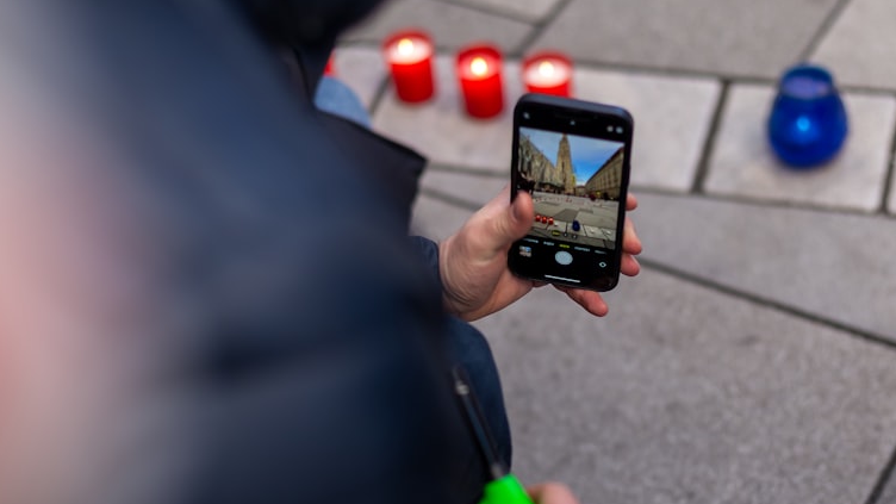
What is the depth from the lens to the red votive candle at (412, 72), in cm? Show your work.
Opposite edges: (409, 30), (409, 104)
Physical size parallel to the image plane ≈ 18.1 cm
Size in pixels = 104 − 30 = 74 px
Focal length ≈ 1210 px
Distance = focal length × physical size / size in pixels = 1210 × 18.1 / 74 = 296.0 cm
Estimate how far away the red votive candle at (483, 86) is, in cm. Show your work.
Opposite edges: (480, 43), (484, 120)
Physical size parallel to the image plane ≈ 18.1 cm
Size in pixels = √((484 − 480)² + (120 − 43)²) = 77 px
Distance = focal length × physical size / size in pixels = 1210 × 18.1 / 77 = 284.4 cm
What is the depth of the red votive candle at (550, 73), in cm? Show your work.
Opposite edges: (521, 73), (573, 73)
Physical size parallel to the image plane ≈ 11.8 cm
Size in pixels = 573 − 521 = 52 px
Distance = focal length × physical size / size in pixels = 1210 × 11.8 / 52 = 274.6 cm
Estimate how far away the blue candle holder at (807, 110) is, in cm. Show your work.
Opposite edges: (807, 64), (807, 169)
Physical size parallel to the image plane ≈ 22.7 cm
Size in pixels = 169 − 64 = 105 px
Distance = focal length × physical size / size in pixels = 1210 × 22.7 / 105 = 261.6 cm
